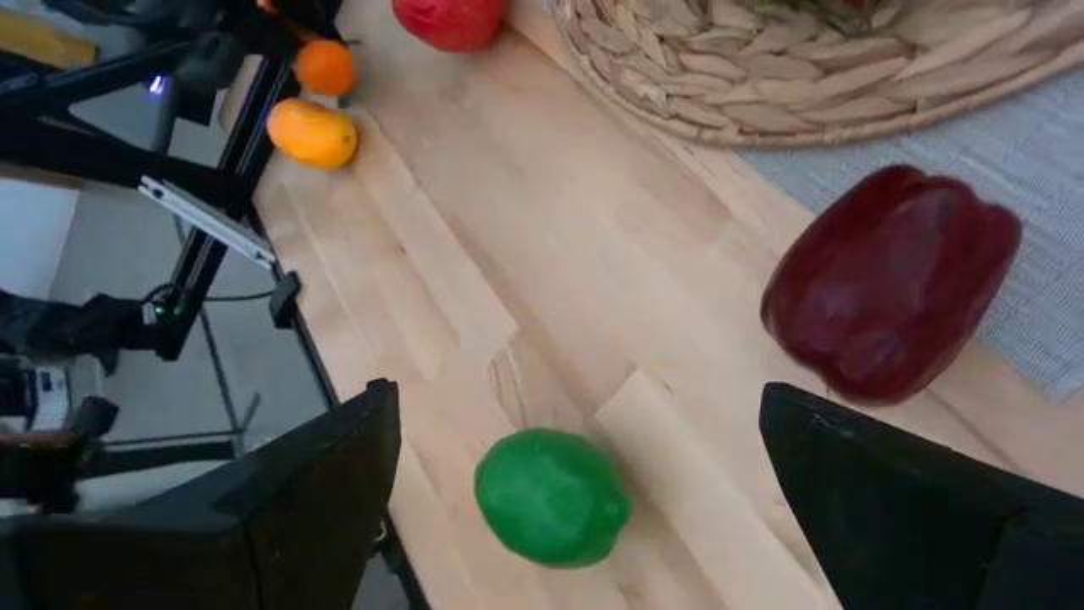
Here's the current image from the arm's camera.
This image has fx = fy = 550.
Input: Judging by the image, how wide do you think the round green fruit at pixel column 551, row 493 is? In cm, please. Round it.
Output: 8
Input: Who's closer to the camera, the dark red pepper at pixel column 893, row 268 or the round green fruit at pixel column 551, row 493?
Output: dark red pepper
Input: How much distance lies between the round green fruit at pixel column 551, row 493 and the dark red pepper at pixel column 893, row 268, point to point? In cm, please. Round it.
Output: 17
